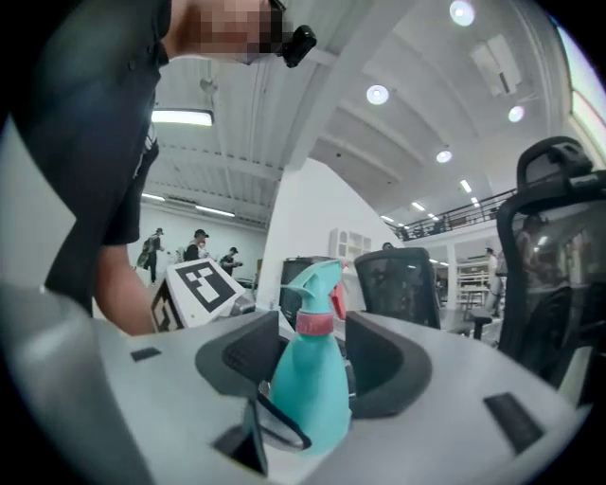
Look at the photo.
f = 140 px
Estimate how far from the lens the spot at pixel (347, 220) is. A rough figure will do. Tell me briefly. About 3.2 m from the camera.
camera to the spot at pixel (325, 202) distance pls
A rough figure will do. Answer in a sentence. That's 3.1 m.
How far do you reckon the spot at pixel (212, 182) is from the spot at pixel (253, 152)? A rough figure will do. Answer in a sentence. That's roughly 1.7 m.
how far apart the spot at pixel (216, 197) and the spot at pixel (347, 220)
A rough figure will do. Tell me briefly. ~3.6 m
Is the spot at pixel (369, 263) or the spot at pixel (253, 152) the nearer one? Tell me briefly. Looks like the spot at pixel (369, 263).
Estimate how far from the lens the spot at pixel (380, 232) is. A rough figure will do. Tell me briefly. Depth: 3.6 m.
Give me the range from the camera to the spot at pixel (216, 197). A rough figure will do. Tell me briefly. 3.5 m, roughly.
Estimate the camera's range to the spot at pixel (212, 182). A rough figure will do. Answer in a sentence. It's about 2.9 m away.
